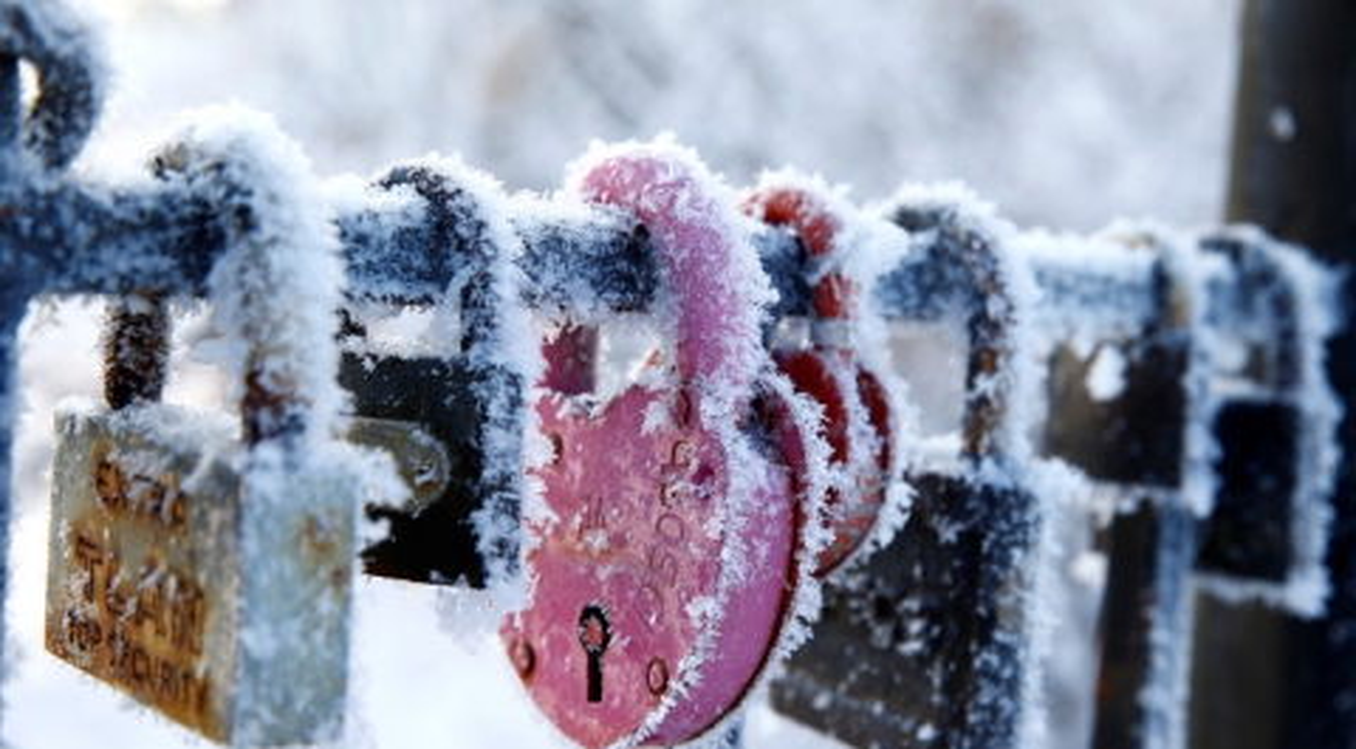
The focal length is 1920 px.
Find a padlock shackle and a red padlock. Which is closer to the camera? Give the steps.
Padlock shackle: pixel (266, 269), depth ≈ 22.2 cm
Red padlock: pixel (670, 490), depth ≈ 27.0 cm
Comparison: 22.2 < 27.0
Closer to the camera: padlock shackle
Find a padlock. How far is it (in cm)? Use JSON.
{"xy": [216, 490], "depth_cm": 22.0}
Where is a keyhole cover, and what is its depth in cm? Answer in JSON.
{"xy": [594, 645], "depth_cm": 28.2}
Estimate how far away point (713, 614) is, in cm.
26.1
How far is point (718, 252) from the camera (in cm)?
27.1
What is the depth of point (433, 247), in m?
0.252
